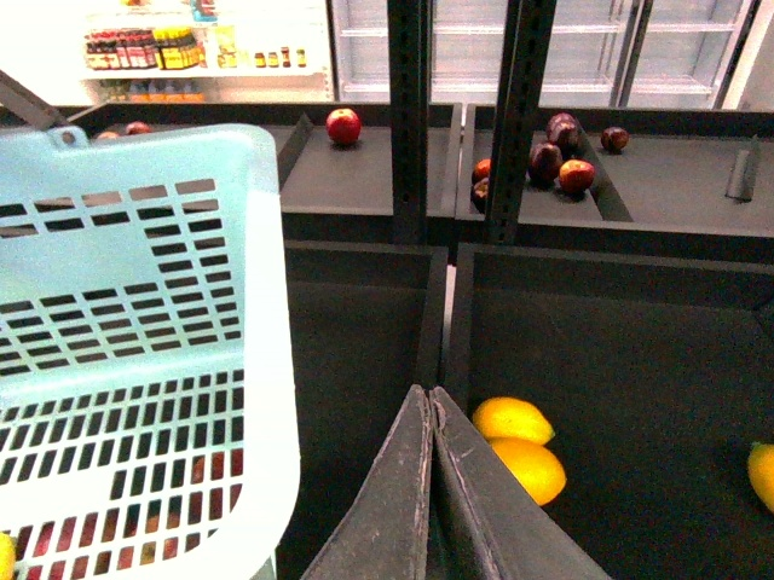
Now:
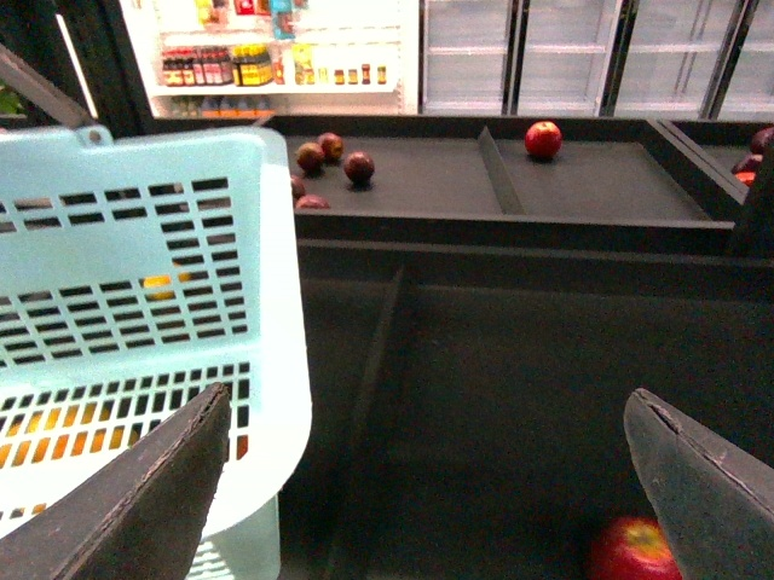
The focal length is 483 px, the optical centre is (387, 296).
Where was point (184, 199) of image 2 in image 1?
[168, 203]
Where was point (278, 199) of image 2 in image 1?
[267, 200]
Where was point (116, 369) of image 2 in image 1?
[105, 378]
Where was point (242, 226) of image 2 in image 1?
[231, 229]
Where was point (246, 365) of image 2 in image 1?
[240, 373]
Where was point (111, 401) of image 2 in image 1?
[101, 413]
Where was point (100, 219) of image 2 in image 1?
[80, 225]
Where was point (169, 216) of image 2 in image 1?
[153, 221]
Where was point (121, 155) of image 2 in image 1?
[98, 157]
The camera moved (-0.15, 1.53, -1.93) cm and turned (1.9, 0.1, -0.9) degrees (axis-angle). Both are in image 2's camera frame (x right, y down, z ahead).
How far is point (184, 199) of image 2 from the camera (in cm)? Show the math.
In image 1: (168, 203)
Lens distortion: small
With the camera's turn undone = (168, 203) rotated by (-1.9, -0.1, 0.9) degrees = (170, 216)
Parallax in y = 216 - 199 = 17 px
Pixels from centre = 216 - 296 = -80 px
Depth = (focal length * move down - pixels from centre * move ahead) / parallax = (483 * 1.53 - (-80) * (-1.93)) / 17 = (738.99 - 154.4) / 17 = 584.59 / 17 = 34.4 cm
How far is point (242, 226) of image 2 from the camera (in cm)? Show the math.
In image 1: (231, 229)
Lens distortion: small
With the camera's turn undone = (231, 229) rotated by (-1.9, -0.1, 0.9) degrees = (232, 243)
Parallax in y = 243 - 226 = 17 px
Pixels from centre = 243 - 296 = -53 px
Depth = (focal length * move down - pixels from centre * move ahead) / parallax = (483 * 1.53 - (-53) * (-1.93)) / 17 = (738.99 - 102.29) / 17 = 636.7 / 17 = 37.5 cm
